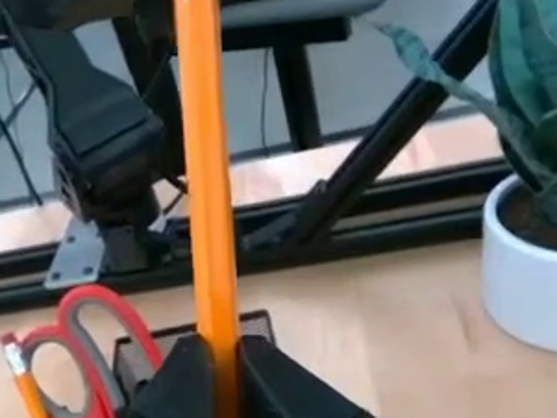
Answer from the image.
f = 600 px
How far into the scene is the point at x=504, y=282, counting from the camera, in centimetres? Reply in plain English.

The camera is 37.7 cm from the point at x=504, y=282.

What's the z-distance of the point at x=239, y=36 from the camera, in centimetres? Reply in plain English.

Estimated at 87.5 cm.

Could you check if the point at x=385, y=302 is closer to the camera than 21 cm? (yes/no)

no

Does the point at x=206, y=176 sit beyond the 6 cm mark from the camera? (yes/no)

yes

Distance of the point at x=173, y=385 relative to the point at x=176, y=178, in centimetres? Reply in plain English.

~43.3 cm

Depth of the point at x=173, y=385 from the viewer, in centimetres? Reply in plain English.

Maybe 8.2 cm.

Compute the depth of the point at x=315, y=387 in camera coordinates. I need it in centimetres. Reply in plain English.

Estimated at 8.4 cm.

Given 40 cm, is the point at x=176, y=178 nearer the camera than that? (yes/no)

no

